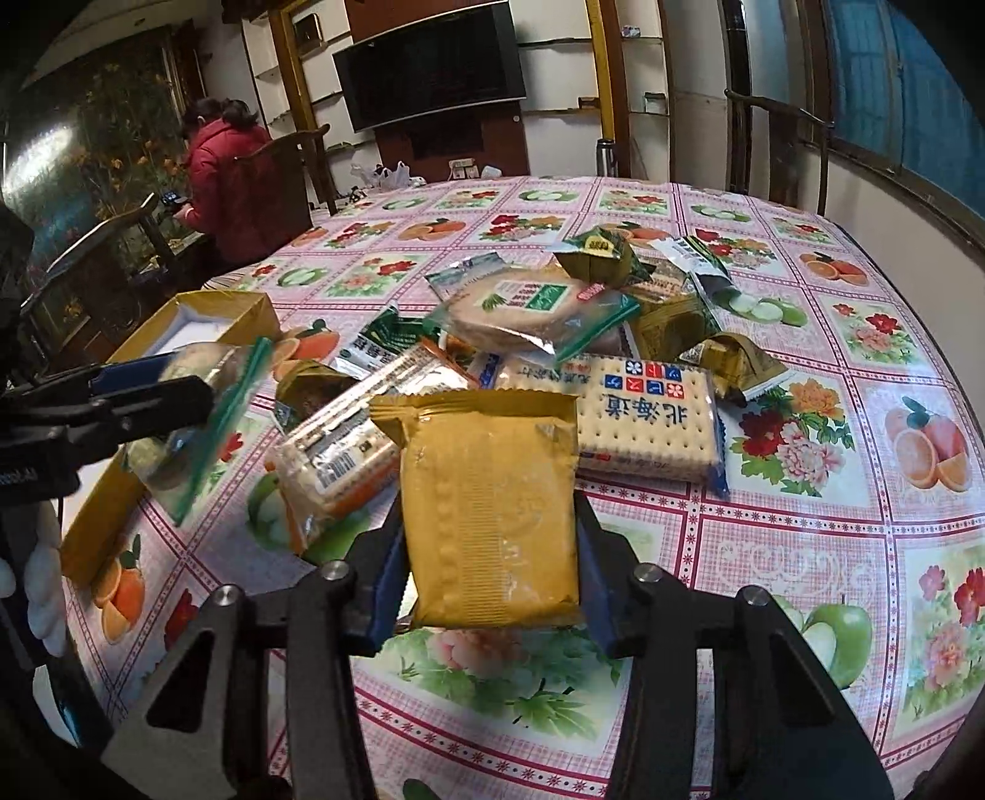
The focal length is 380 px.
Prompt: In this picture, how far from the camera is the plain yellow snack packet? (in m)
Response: 0.090

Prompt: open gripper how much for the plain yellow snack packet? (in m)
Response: 0.042

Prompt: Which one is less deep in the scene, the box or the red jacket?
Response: box

